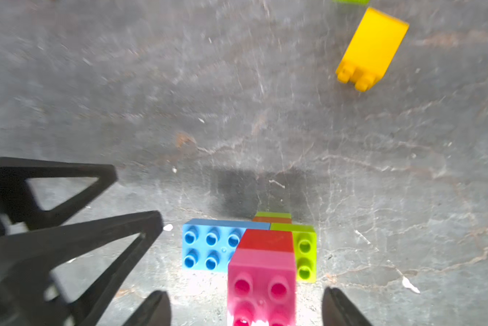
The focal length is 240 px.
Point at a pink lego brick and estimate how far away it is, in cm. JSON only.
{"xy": [261, 295], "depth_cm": 10.9}
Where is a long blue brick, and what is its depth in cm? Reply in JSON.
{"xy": [210, 238], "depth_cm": 17.5}
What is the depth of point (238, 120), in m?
0.23
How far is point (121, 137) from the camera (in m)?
0.25
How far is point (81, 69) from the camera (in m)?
0.26
